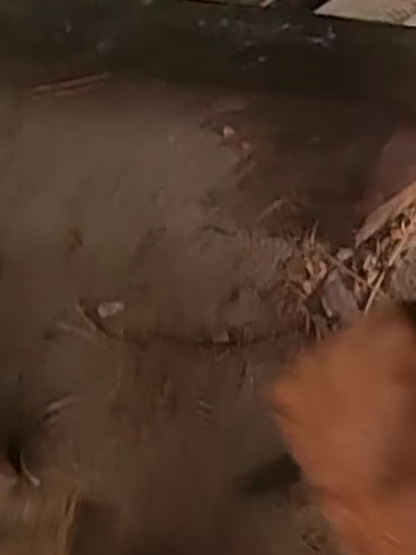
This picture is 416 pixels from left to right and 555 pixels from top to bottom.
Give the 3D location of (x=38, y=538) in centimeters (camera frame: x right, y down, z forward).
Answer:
(-3.2, 4.9, 14.0)

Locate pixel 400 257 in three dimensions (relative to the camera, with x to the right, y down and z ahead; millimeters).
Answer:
(148, -15, 561)

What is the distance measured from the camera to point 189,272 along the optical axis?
569 millimetres

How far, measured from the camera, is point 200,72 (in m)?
0.549

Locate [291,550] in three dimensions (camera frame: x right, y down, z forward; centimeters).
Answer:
(5.7, 18.5, 49.3)

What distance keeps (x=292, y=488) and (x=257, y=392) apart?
0.073 m

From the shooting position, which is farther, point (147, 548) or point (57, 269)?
point (57, 269)

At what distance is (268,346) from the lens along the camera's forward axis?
545 millimetres

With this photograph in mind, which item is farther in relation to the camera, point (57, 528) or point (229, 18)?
point (229, 18)

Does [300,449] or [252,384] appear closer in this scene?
[300,449]

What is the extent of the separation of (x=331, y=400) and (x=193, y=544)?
0.382 metres

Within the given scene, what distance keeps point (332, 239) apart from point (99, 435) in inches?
9.00

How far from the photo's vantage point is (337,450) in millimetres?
143

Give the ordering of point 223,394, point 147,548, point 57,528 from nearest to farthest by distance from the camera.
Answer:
1. point 57,528
2. point 147,548
3. point 223,394

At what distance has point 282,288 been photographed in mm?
562

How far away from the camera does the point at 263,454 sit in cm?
51.1

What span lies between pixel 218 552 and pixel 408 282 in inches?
9.42

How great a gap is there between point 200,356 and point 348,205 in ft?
0.537

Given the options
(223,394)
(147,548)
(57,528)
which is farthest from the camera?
(223,394)

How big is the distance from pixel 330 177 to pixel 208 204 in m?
0.101

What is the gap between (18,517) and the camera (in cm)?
14.2

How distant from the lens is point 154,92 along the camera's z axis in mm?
585

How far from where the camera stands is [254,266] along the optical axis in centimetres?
57.6
